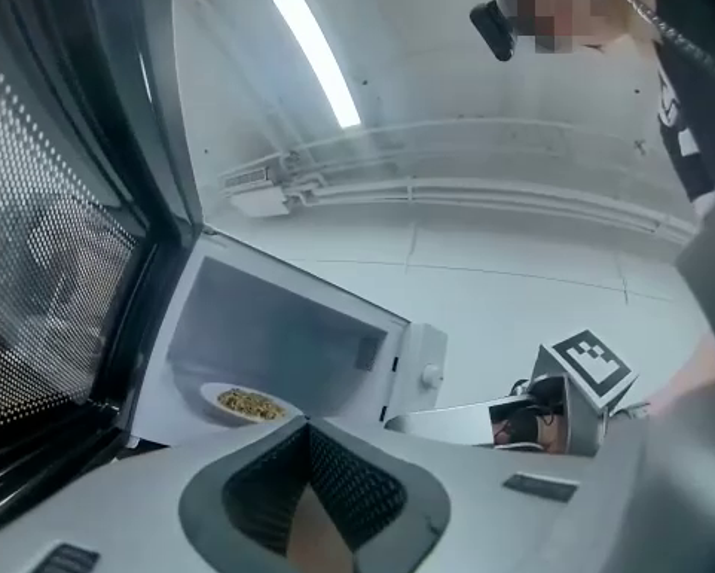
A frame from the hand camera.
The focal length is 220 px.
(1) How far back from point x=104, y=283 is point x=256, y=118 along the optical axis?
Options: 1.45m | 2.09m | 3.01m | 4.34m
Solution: 2.09m
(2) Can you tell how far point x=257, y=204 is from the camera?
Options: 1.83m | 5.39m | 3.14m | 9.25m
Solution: 3.14m
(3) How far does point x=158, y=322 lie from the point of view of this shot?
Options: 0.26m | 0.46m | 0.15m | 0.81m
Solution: 0.15m
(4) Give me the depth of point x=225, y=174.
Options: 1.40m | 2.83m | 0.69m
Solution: 2.83m
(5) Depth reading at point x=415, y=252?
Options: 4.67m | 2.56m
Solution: 2.56m
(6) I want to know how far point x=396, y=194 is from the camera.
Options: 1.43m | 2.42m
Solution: 2.42m
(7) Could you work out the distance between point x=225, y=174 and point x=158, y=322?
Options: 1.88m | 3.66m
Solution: 3.66m
